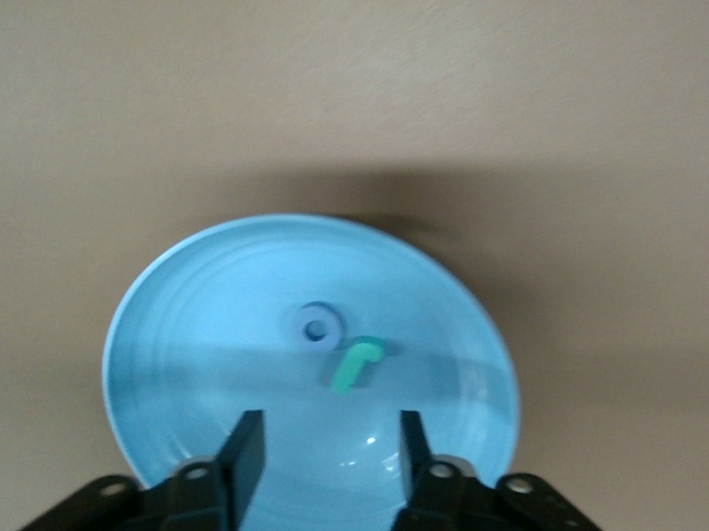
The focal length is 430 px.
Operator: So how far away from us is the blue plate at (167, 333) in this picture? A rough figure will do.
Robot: about 0.21 metres
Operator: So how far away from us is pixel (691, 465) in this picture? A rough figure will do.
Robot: about 0.22 metres
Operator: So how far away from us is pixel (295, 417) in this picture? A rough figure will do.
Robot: about 0.22 metres
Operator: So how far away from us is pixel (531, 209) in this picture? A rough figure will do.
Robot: about 0.19 metres
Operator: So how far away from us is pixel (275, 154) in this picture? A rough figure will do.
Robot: about 0.19 metres
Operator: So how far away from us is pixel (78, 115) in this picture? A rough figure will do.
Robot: about 0.19 metres
